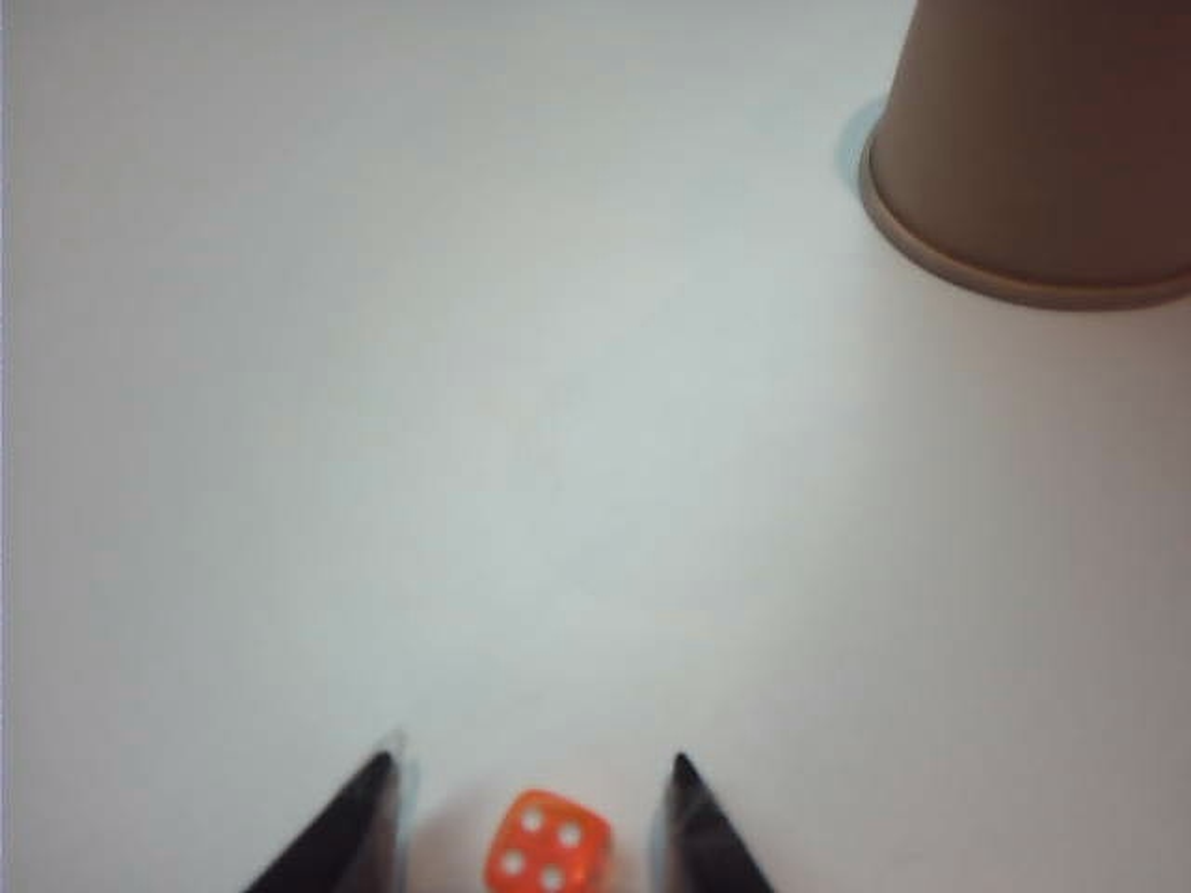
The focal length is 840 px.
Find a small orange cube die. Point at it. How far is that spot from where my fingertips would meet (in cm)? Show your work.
Where the fingertips would meet: at (528, 787), depth: about 9.5 cm
Small orange cube die: at (551, 845), depth: about 9.4 cm
Ahead = object depth - fingertip depth = 9.4 - 9.5 = -0.1 cm
Right of the fingertips: about 0.3 cm
Down from the fingertips: about 0.6 cm
Straight-line distance = sqrt(ahead^2 + right^2 + down^2) = sqrt((-0.1)^2 + 0.3^2 + 0.6^2) = 0.7 cm
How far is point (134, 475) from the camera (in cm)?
14.6
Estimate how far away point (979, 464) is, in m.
0.132
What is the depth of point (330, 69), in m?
0.222
